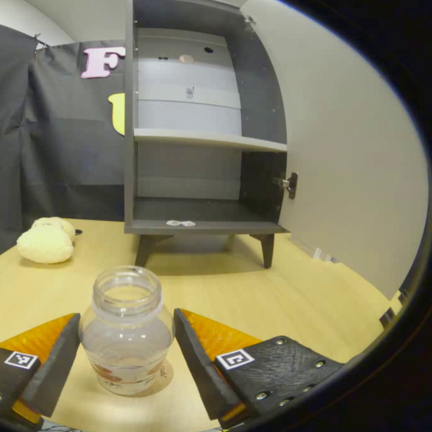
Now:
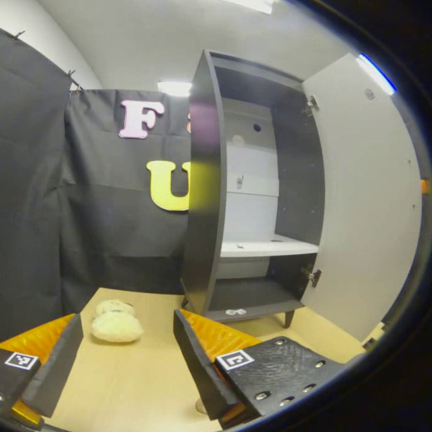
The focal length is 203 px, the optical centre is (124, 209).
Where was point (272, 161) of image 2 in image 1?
[229, 76]
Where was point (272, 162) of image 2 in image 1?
[229, 77]
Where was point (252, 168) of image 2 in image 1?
[204, 81]
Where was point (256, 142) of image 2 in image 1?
[208, 61]
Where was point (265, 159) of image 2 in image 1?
[220, 75]
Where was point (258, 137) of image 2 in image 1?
[210, 57]
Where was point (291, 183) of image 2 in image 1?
[252, 94]
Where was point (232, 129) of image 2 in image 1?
[179, 51]
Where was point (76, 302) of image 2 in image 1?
hidden
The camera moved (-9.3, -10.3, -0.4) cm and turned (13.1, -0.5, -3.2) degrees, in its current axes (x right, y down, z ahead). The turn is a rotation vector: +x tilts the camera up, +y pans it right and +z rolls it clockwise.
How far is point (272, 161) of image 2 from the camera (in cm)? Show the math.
Match in image 1: (229, 76)
Lens distortion: too large to triangulate
Depth: about 33.7 cm
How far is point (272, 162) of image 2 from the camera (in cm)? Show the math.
Match in image 1: (229, 77)
Lens distortion: too large to triangulate
Depth: about 33.8 cm
